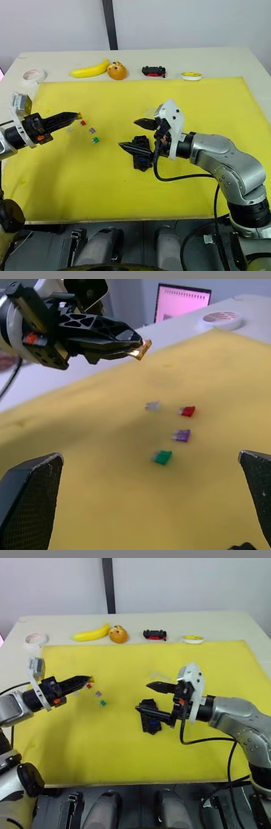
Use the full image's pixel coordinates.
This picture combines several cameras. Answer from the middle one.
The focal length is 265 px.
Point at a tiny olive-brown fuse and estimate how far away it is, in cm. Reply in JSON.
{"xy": [144, 346], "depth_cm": 21.6}
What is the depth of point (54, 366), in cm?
25.3
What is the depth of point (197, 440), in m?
0.29
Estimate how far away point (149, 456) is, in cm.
28.0
